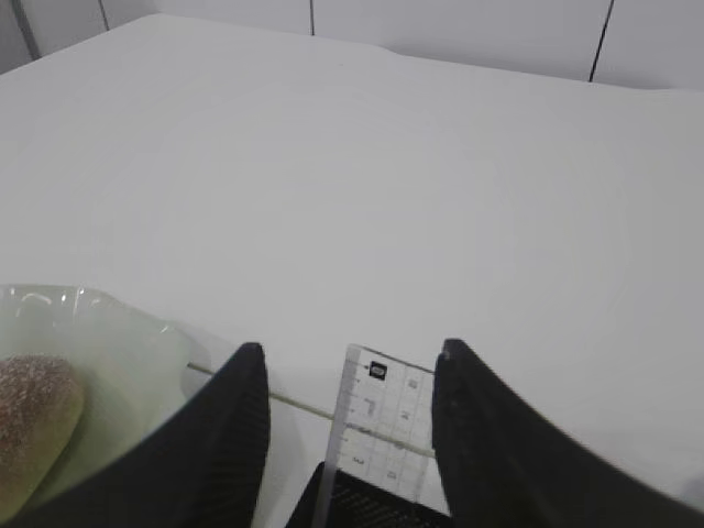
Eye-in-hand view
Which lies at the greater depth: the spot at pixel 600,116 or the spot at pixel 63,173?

The spot at pixel 600,116

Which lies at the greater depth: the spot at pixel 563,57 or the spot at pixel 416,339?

The spot at pixel 563,57

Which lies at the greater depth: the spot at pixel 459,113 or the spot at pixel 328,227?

The spot at pixel 459,113

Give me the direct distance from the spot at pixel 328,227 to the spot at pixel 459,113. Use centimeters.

Approx. 25.3 centimetres

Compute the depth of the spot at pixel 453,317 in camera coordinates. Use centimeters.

Approx. 36.4 centimetres

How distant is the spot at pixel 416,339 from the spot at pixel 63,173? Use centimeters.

Approx. 37.9 centimetres

